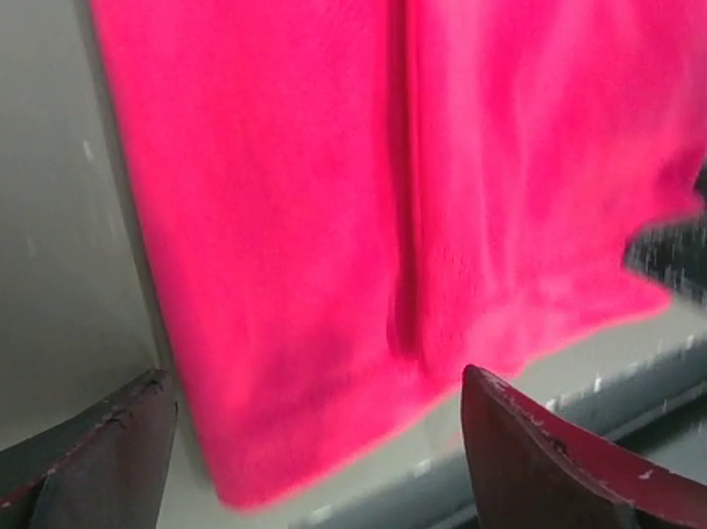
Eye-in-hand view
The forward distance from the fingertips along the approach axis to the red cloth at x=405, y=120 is 5.9cm.
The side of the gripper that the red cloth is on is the right.
